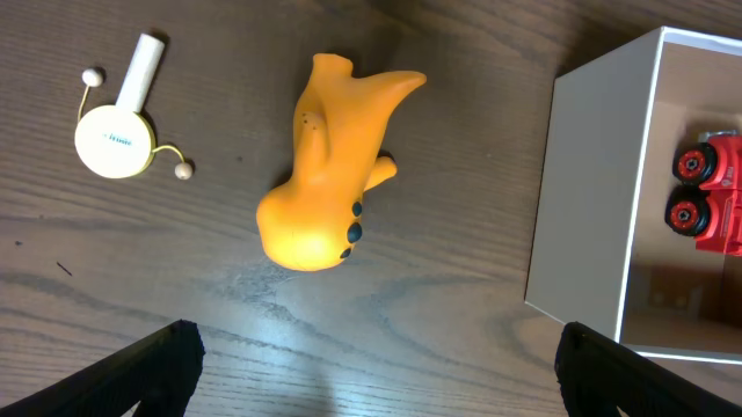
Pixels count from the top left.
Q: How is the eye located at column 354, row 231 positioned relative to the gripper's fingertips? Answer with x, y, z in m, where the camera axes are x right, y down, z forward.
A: (-0.011, -0.020, 0.139)
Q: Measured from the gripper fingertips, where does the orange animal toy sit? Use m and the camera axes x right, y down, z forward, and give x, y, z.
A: (-0.037, -0.034, 0.131)
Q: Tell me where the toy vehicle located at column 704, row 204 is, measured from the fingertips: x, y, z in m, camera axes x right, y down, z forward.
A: (0.261, -0.037, 0.198)
